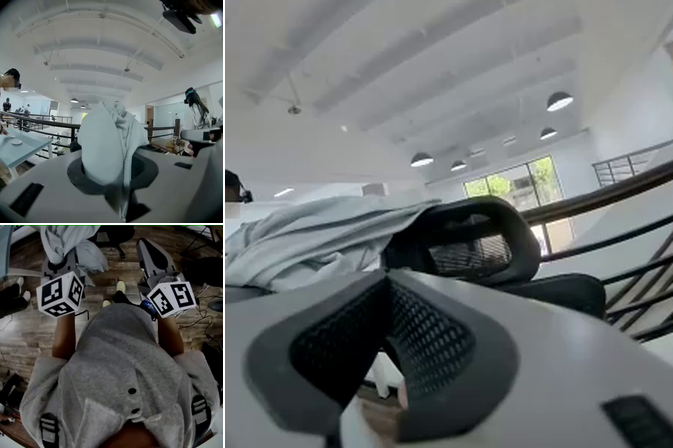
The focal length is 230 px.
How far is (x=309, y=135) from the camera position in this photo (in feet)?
11.884

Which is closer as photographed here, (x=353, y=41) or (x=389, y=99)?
(x=353, y=41)

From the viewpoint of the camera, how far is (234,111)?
2.299m

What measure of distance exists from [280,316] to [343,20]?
305.7cm

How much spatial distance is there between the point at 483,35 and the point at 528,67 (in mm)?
1417

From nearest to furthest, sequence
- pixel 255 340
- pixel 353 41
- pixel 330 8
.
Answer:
pixel 255 340
pixel 330 8
pixel 353 41

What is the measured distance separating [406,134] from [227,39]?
437.5 centimetres

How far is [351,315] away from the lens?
83mm

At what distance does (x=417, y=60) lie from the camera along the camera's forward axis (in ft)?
10.050

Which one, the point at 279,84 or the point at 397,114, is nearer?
the point at 279,84

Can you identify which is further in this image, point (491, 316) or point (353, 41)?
point (353, 41)

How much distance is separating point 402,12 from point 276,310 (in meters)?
3.356

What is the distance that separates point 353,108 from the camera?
12.482 feet

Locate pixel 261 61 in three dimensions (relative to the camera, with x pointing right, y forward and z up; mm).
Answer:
(-2397, 1784, 2059)

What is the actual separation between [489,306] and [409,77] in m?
4.275

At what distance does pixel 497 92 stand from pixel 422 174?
3.208m

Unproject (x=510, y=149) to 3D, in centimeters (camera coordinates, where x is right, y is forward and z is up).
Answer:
(180.2, 630.7, 203.5)

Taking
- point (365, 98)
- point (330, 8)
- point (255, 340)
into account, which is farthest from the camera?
point (365, 98)

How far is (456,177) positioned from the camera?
677.8cm

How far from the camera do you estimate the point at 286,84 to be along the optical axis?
2447 mm

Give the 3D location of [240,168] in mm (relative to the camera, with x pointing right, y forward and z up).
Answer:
(-3392, 2647, 747)

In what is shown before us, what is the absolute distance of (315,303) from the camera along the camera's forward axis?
0.244ft

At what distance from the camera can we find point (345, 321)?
80mm
